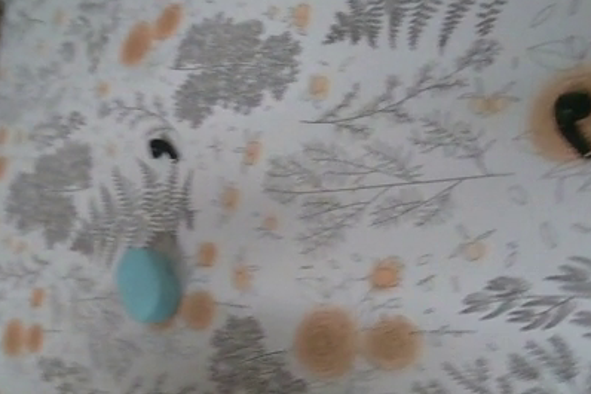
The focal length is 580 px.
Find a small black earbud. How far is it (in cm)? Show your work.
Location: (573, 106)
Opposite edges: (574, 91), (574, 149)
Size in the image = 149 − 91 = 58 px
Physical size ≈ 2.8 cm
Depth = focal length × physical size / size in the image = 580 × 2.8 / 58 = 28.0 cm
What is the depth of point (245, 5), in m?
0.428
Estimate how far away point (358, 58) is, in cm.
35.5
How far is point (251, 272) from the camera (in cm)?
38.7
